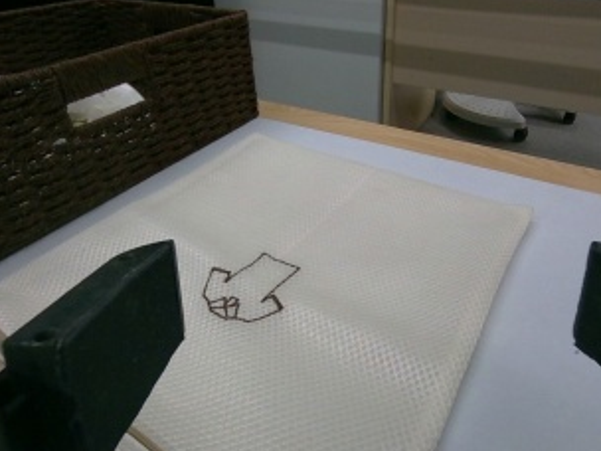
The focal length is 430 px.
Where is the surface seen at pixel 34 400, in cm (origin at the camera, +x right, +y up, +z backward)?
(-3.7, -2.5, -6.4)

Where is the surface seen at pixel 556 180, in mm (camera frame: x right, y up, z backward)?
(252, 44, -402)

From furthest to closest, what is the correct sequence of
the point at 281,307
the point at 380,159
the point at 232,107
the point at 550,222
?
the point at 232,107 → the point at 380,159 → the point at 550,222 → the point at 281,307

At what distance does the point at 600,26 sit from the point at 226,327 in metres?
1.306

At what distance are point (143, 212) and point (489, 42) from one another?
49.63 inches

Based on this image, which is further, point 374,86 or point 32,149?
point 374,86

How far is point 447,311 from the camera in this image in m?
0.260

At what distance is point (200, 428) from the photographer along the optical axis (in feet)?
0.701

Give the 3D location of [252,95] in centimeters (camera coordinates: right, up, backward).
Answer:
(-5.6, 15.2, -51.4)

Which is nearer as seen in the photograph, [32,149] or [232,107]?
[32,149]

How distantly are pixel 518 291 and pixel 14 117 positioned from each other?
1.206ft

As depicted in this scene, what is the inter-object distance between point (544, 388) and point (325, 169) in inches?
10.53

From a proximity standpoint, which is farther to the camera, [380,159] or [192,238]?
[380,159]

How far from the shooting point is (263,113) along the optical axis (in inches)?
21.49

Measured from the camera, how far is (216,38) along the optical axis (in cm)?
44.7

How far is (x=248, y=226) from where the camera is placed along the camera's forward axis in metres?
0.348

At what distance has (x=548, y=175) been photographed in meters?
0.412

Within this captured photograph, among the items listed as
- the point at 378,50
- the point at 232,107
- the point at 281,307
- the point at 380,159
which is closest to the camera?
the point at 281,307

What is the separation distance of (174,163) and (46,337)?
1.321ft

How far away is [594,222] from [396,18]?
1237 millimetres

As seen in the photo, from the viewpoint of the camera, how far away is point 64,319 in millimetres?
68

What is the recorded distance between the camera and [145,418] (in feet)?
0.727

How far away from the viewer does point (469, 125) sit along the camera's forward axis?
180.9cm
